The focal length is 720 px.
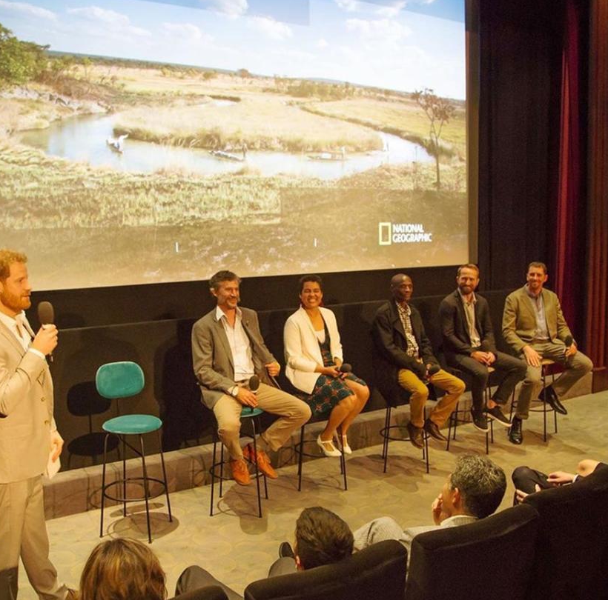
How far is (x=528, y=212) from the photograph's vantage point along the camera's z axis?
6698mm

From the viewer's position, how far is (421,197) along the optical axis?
607 cm

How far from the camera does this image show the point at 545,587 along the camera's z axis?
217 centimetres

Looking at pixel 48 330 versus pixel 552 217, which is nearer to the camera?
pixel 48 330

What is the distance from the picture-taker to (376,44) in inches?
225

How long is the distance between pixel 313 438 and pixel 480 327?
143cm

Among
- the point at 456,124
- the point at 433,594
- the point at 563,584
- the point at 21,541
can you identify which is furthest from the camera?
the point at 456,124

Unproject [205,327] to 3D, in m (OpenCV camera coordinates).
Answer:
(-0.56, 0.16, 4.07)

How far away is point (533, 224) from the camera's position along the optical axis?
6714mm

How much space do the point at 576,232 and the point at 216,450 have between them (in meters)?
4.04

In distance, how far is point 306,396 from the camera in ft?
14.5

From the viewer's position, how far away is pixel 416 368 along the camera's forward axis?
4.63 m

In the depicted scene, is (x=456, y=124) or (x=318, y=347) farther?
(x=456, y=124)

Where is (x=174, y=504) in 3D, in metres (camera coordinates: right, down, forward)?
(-0.72, 1.14, 4.05)

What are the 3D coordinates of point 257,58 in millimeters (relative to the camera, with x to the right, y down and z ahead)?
(-328, -1712, 5104)

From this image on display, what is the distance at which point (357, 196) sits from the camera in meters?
5.69

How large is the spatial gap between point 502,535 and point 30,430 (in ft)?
5.44

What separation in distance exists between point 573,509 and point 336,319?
300cm

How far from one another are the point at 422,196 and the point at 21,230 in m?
3.24

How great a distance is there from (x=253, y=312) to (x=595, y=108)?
4.01 m

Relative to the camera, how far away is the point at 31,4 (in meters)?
4.22

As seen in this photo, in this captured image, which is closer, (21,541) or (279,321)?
(21,541)

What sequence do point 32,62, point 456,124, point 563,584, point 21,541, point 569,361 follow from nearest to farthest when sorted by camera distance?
point 563,584 → point 21,541 → point 32,62 → point 569,361 → point 456,124
